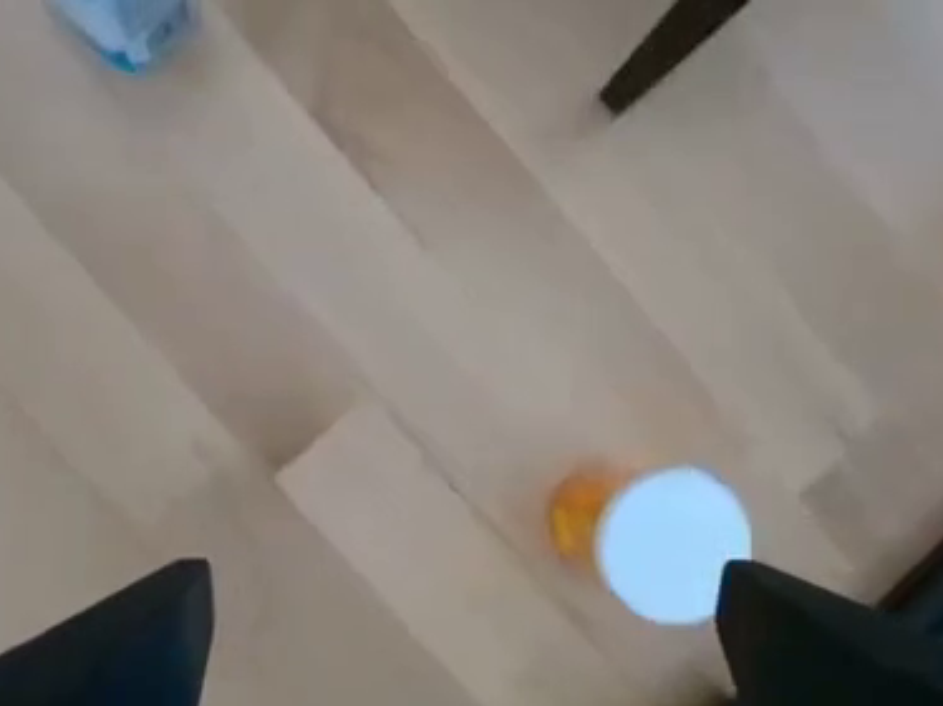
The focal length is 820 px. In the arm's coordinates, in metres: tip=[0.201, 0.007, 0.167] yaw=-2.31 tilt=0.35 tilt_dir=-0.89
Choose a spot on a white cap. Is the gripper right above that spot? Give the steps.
White cap: pixel (674, 525)
Where the gripper would land: (409, 491)
Gap right in the picture ≈ 0.072 m
Gap up in the picture ≈ -0.006 m
Picture right, in the arm's axes = (cos(yaw), sin(yaw)) = (cos(-2.31), sin(-2.31)) = (-0.674, -0.739)
Picture up, in the arm's axes = (-sin(yaw), cos(yaw)) = (0.739, -0.674)
Move = gap right · picture right + gap up · picture up = 0.072 · (-0.674, -0.739) + (-0.006) · (0.739, -0.674) = (-0.053, -0.049) m
Goal = tip + move = (0.201, 0.007) + (-0.053, -0.049) = (0.148, -0.042) m
Distance to move = √((-0.053)² + (-0.049)²) = 0.072 m
Lined up (within 0.02 m)? 0.072 ≥ 0.02, so no
